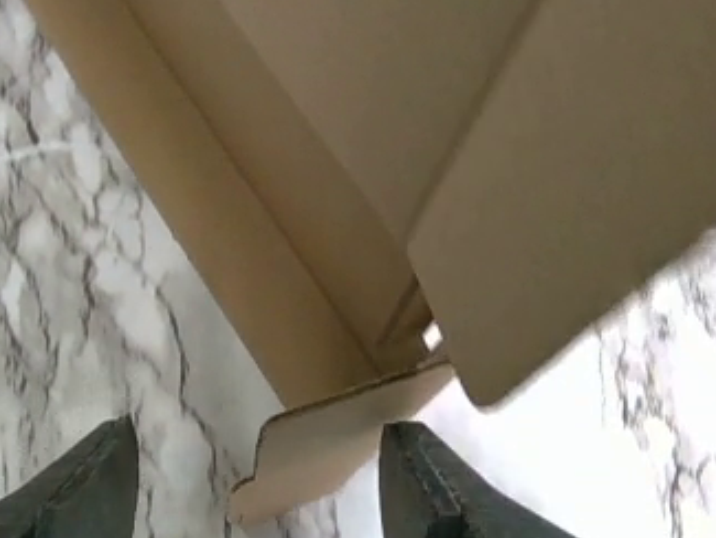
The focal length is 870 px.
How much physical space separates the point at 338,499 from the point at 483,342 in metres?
0.14

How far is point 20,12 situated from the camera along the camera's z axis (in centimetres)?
27.5

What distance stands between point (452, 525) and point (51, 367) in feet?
0.54

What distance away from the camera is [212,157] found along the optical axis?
0.828 feet

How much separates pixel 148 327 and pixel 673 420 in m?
0.17

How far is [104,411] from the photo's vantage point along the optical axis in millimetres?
229

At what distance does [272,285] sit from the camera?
238mm

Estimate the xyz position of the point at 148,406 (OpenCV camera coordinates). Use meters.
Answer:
(-0.058, 0.038, 0.233)

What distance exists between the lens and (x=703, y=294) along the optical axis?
0.30 meters

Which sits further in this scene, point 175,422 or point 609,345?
point 609,345

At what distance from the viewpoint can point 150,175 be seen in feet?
0.82

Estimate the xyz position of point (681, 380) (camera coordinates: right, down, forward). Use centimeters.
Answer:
(10.4, 3.6, 28.4)

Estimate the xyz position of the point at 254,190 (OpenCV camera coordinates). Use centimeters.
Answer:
(-2.9, -2.2, 24.6)

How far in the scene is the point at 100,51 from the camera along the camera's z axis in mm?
260

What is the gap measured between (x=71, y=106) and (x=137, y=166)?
0.114 ft

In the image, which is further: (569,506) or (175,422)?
(569,506)

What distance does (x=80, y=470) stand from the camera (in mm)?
112

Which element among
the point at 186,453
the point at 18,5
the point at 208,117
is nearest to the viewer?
the point at 186,453

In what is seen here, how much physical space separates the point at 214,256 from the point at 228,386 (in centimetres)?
3.7

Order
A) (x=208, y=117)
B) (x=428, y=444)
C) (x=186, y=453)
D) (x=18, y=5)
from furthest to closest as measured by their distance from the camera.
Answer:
1. (x=18, y=5)
2. (x=208, y=117)
3. (x=186, y=453)
4. (x=428, y=444)

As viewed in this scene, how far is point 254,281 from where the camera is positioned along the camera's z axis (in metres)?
0.24

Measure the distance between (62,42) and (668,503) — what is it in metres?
0.23
